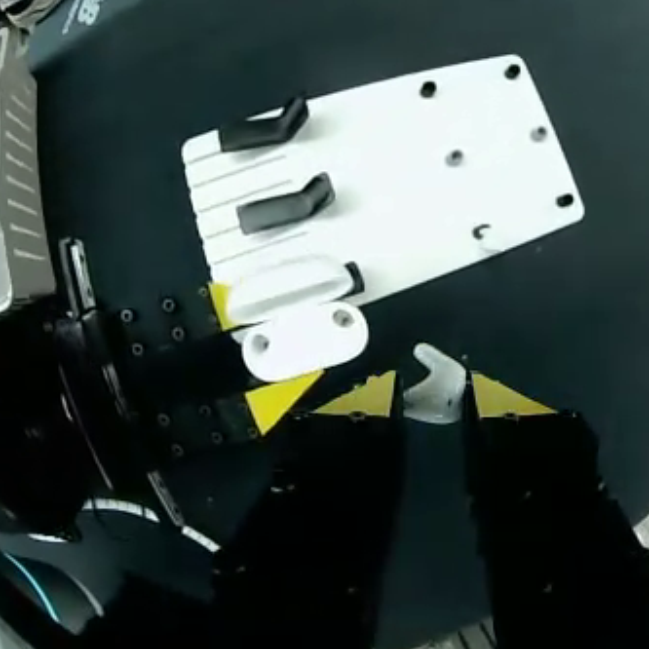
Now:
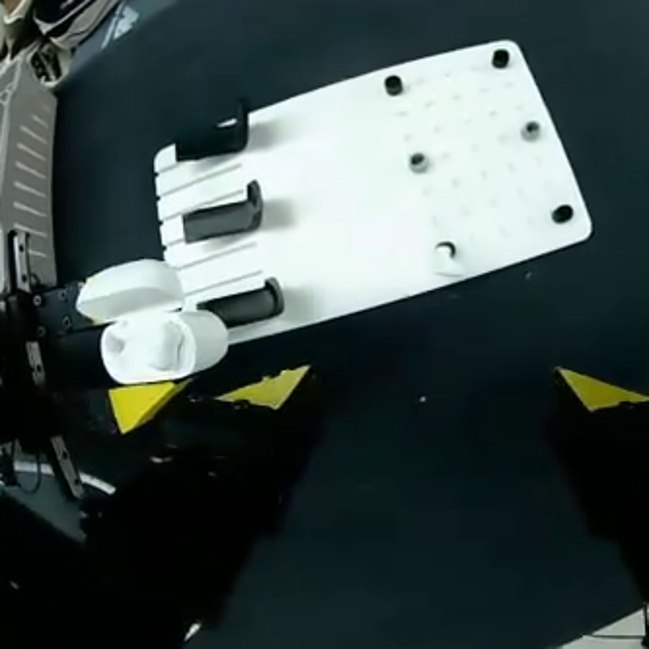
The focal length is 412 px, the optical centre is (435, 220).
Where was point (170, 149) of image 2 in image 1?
[204, 139]
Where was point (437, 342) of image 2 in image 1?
[476, 308]
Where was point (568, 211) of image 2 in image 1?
[569, 199]
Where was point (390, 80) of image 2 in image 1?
[426, 85]
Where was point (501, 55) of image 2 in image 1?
[514, 69]
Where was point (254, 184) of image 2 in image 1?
[323, 176]
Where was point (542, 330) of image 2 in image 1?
[553, 293]
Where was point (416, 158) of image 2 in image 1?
[455, 154]
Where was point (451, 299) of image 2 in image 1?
[481, 271]
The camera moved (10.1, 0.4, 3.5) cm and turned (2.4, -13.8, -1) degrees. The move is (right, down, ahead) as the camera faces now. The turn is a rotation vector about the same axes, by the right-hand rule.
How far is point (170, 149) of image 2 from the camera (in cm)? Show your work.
Same point in image 1: (204, 139)
Lens distortion: too large to triangulate
Depth by eye ≈ 27.4 cm
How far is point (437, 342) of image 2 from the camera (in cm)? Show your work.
Same point in image 1: (476, 308)
Lens distortion: small
With the camera's turn undone = (476, 308) rotated by (-2.4, 13.8, 1) degrees = (580, 333)
Parallax in x = 580 - 437 = 143 px
Pixels from centre = 580 - 435 = 145 px
Depth = (focal length * move right - pixels from centre * move ahead) / parallax = (412 * 10.1 - 145 * 3.5) / 143 = (4161.2 - 507.5) / 143 = 3653.7 / 143 = 25.6 cm
